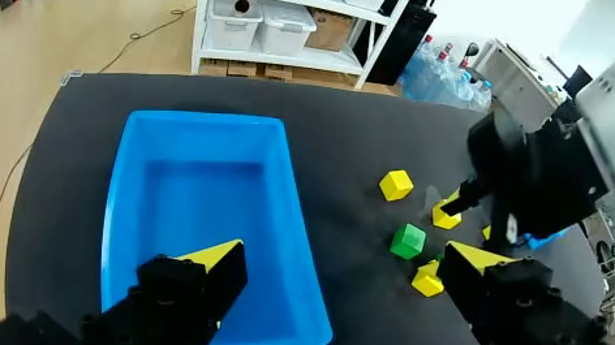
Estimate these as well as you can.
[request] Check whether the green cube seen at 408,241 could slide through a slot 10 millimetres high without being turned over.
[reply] Nope
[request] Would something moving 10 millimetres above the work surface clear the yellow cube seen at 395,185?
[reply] Nope
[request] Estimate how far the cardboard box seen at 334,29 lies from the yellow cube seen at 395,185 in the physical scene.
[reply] Estimated: 1521 millimetres.
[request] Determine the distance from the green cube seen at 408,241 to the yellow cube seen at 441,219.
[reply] ~89 millimetres
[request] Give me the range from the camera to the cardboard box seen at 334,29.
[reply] 1649 millimetres.
